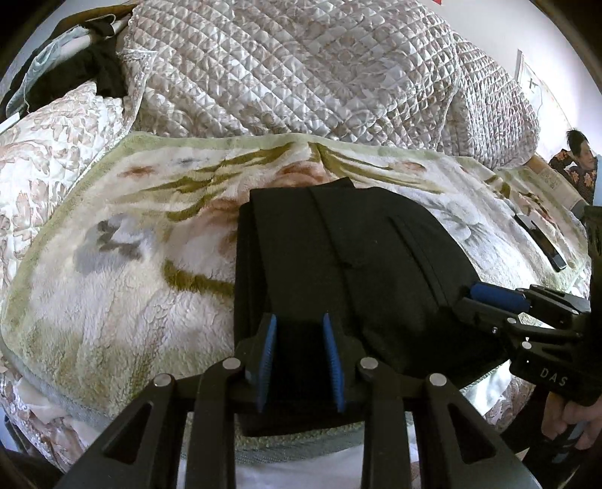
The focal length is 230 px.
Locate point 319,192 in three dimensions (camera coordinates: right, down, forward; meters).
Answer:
(0.019, -0.058, 0.196)

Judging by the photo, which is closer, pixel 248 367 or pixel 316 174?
pixel 248 367

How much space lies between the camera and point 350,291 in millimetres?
137

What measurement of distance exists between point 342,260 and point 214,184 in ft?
0.66

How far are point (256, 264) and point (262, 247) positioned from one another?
0.040ft

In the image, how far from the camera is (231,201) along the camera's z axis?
0.817 ft

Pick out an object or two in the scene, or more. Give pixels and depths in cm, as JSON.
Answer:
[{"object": "quilted bedspread", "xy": [301, 68], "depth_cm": 38.0}, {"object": "plush floral blanket", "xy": [113, 241], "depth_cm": 16.9}, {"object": "black pants", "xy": [339, 256], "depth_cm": 15.3}]

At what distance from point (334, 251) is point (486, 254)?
0.22m

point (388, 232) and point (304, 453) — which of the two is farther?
point (388, 232)

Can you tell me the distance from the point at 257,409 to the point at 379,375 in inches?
1.68

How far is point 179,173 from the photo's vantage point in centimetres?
27.7

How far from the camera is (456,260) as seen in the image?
0.18 m

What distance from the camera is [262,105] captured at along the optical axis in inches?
15.91

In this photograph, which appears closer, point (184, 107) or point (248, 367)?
point (248, 367)

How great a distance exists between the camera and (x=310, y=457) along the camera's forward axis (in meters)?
0.09

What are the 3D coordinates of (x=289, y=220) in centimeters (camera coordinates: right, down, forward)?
(-0.5, -2.8, 16.8)

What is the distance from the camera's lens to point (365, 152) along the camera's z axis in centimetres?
42.7

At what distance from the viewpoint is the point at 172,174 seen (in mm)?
272
